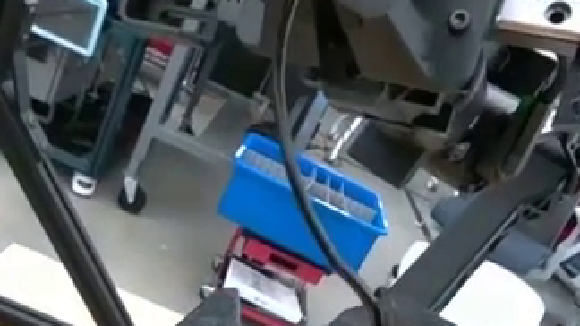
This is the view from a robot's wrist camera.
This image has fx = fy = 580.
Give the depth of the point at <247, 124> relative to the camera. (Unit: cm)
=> 315.3 centimetres
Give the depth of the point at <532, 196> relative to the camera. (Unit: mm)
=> 479 millimetres
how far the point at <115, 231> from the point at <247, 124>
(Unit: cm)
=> 115.0 centimetres
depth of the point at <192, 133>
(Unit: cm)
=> 266.2 centimetres
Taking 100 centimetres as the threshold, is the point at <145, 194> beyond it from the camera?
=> Yes
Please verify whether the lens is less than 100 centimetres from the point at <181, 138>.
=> No
